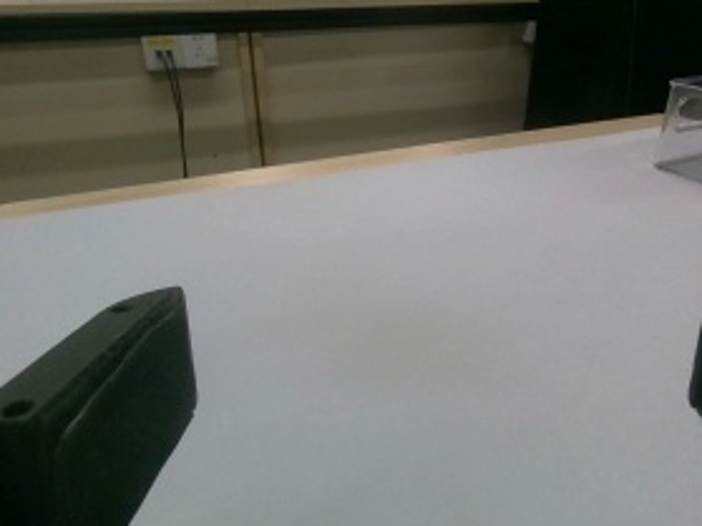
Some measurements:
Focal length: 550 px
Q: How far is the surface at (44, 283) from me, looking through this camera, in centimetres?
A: about 32.0 cm
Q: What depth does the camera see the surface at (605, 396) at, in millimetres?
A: about 221 mm
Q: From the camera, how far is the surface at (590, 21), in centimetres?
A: about 138.2 cm
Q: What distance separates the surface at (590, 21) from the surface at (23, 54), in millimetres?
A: about 1355 mm
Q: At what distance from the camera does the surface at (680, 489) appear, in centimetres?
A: about 18.0 cm
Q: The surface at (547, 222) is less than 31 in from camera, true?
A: yes
